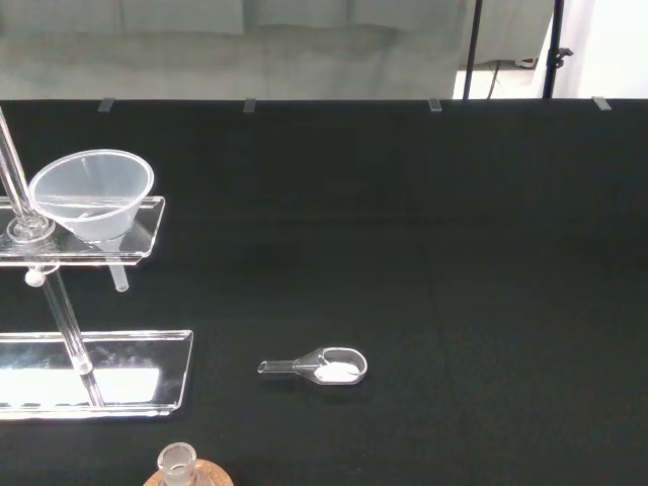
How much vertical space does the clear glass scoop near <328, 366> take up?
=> 2 cm.
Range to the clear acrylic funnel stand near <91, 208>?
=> 49 cm.
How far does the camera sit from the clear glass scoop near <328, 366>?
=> 61 cm.
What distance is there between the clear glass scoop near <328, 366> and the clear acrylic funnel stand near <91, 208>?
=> 27 cm.
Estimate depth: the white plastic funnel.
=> 50 cm.
